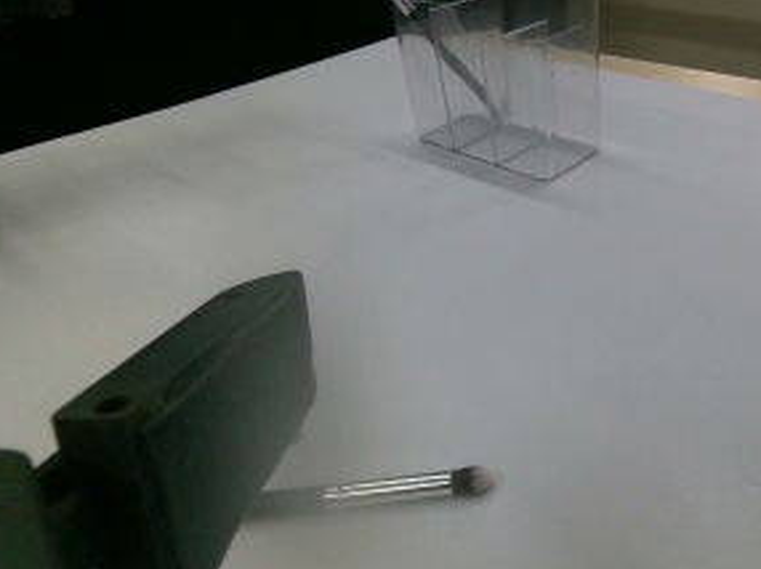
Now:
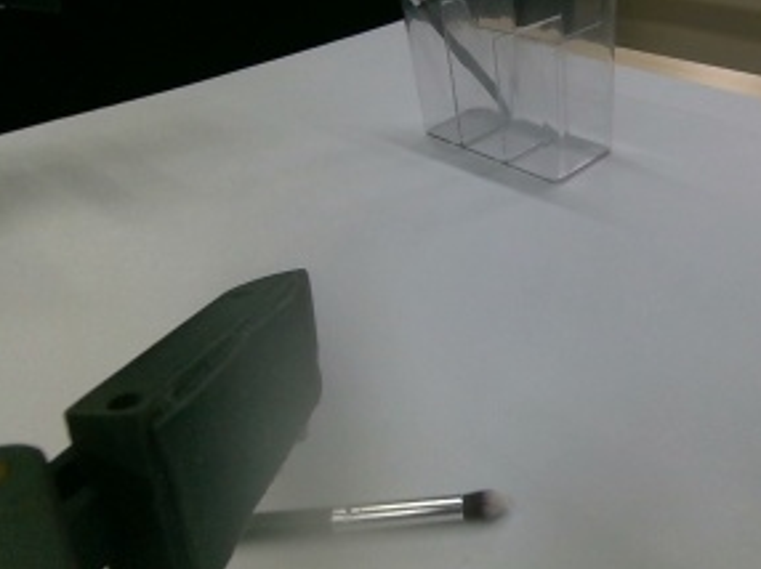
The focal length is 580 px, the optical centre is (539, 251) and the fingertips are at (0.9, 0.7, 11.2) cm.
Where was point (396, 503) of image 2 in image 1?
[388, 480]
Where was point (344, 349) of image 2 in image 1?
[338, 343]
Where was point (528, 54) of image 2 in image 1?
[515, 59]
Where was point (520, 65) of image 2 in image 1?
[508, 69]
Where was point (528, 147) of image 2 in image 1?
[517, 149]
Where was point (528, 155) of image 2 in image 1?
[518, 157]
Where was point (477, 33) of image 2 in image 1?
[465, 39]
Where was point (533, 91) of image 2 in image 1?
[521, 95]
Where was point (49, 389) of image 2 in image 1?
[50, 387]
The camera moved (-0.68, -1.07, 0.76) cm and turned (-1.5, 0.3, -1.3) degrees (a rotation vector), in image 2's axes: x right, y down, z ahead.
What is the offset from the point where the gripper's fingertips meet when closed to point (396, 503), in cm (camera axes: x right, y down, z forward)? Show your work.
Match in image 1: (388, 480)
Lens distortion: small
Corrected for the turn = (388, 480) rotated by (1.5, -0.3, 1.3) degrees = (381, 459)
Shift in y = 459 − 503 = -44 px
Pixels from centre = 459 − 251 = 208 px
Depth = (focal length × move down − pixels from centre × move ahead) / shift = (580 × (-1.07) − 208 × 0.76) / (-44) = (-620.6 − 158.08) / (-44) = -778.68 / (-44) = 17.7 cm
Right of the camera = (x − centre x) × depth / focal length = (396 − 539) × 17.7 / 580 = -4.4 cm
Down from the camera = (y − centre y) × depth / focal length = (503 − 251) × 17.7 / 580 = 7.7 cm
Offset = (right, down, depth) − fingertips = (-4.4, 7.7, 17.7) − (0.9, 0.7, 11.2) = (-5.3, 7.0, 6.5) cm
Between the fingers? no
